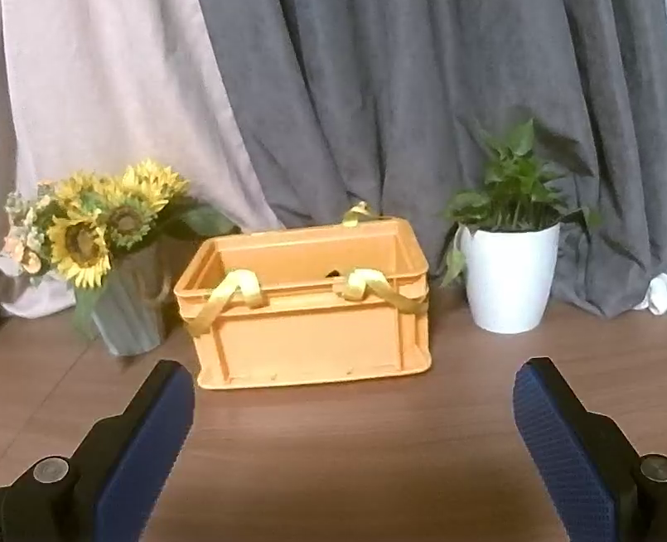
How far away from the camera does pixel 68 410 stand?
59.7 centimetres

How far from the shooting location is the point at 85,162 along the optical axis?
2.391 feet

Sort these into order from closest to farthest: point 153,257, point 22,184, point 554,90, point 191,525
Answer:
point 191,525, point 554,90, point 153,257, point 22,184

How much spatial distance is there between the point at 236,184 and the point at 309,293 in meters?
0.301

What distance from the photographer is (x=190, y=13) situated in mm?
713

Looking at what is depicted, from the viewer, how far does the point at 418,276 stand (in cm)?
55.3

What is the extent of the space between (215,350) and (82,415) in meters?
0.207

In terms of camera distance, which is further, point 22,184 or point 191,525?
point 22,184

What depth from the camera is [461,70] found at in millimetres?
713

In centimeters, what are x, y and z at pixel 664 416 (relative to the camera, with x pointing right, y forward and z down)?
(36.0, 46.1, 16.9)

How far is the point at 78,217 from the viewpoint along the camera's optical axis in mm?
562

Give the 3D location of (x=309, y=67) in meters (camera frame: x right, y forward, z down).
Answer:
(-0.036, 0.690, -0.290)

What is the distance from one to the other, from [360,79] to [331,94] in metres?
0.050

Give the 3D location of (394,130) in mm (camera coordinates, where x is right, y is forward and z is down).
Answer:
(85, 686, -194)

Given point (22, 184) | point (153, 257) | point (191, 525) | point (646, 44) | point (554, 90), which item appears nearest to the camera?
point (191, 525)

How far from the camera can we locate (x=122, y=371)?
2.229 feet

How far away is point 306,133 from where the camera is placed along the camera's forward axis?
2.364 ft

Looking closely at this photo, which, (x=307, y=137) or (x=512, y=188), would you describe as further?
(x=307, y=137)

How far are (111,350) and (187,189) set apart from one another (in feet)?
0.912

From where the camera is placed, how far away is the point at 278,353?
60.6 cm

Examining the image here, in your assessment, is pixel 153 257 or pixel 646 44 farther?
pixel 153 257

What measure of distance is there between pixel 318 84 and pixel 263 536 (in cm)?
58.1

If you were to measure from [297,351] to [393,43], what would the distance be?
417mm
